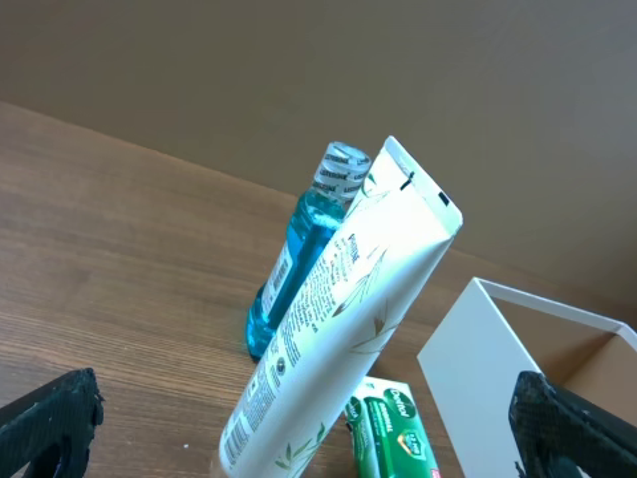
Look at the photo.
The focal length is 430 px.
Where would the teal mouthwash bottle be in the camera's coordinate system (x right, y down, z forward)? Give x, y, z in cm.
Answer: 2.3, -4.5, 28.5
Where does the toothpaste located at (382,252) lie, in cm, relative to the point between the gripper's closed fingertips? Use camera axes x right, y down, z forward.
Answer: 2.7, -2.9, 5.4
